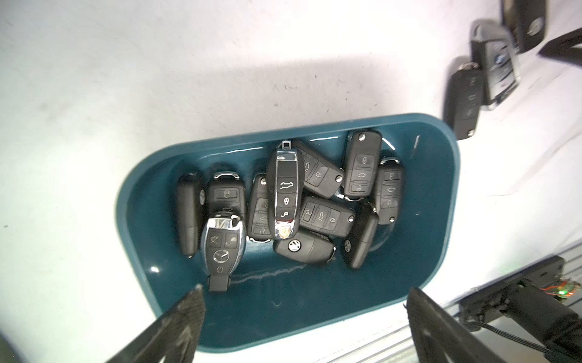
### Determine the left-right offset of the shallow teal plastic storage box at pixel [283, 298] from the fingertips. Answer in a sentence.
The left/right displacement of the shallow teal plastic storage box relative to the tool tip is 0.013 m to the left.

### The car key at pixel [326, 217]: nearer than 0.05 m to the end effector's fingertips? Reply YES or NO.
NO

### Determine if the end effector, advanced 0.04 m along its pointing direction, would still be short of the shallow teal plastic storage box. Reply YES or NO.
YES

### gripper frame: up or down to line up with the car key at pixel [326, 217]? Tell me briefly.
It's down.

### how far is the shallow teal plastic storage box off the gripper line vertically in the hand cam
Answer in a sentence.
In the wrist view, the vertical jog that puts the tool tip in line with the shallow teal plastic storage box is 0.094 m down.

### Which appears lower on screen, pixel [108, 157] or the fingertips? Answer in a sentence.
In the picture, the fingertips appear lower than pixel [108, 157].

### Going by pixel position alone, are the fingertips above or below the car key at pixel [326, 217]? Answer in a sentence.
The fingertips appear below the car key at pixel [326, 217] in the 2D image.

